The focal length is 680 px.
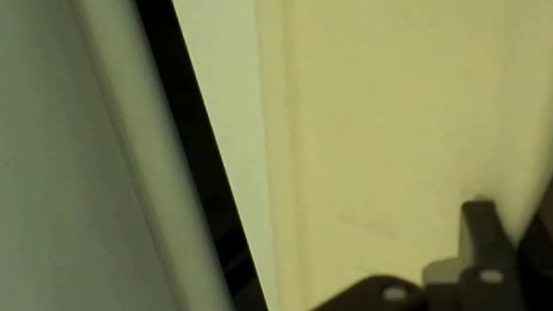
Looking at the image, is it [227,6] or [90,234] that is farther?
[90,234]

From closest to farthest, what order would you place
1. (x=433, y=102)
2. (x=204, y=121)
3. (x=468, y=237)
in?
(x=468, y=237) < (x=433, y=102) < (x=204, y=121)

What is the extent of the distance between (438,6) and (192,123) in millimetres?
270

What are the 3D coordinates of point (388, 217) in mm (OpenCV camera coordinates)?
(31, 17, 188)

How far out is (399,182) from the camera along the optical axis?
18.2cm

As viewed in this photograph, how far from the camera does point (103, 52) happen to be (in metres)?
0.424

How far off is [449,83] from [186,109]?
28.0 centimetres

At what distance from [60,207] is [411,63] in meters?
0.289

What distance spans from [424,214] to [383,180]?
0.015 metres

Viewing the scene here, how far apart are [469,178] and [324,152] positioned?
0.047 metres

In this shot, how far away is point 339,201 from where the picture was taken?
199 mm

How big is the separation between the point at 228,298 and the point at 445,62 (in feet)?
1.074

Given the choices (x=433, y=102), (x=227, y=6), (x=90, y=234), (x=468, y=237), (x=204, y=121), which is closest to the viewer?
(x=468, y=237)

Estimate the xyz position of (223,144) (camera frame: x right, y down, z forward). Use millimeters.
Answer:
(-27, -6, 369)

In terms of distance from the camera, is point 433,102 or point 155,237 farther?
point 155,237

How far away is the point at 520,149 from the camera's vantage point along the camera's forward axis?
15.1 cm

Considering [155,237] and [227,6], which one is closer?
[227,6]

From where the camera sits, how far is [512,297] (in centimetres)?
11.5

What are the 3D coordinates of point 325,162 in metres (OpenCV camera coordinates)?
(0.015, 0.002, 0.198)

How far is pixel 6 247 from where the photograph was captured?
0.386m

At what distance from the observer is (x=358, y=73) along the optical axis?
18.1 centimetres

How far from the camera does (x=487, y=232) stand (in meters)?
0.143

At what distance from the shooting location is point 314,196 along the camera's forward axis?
0.205 meters
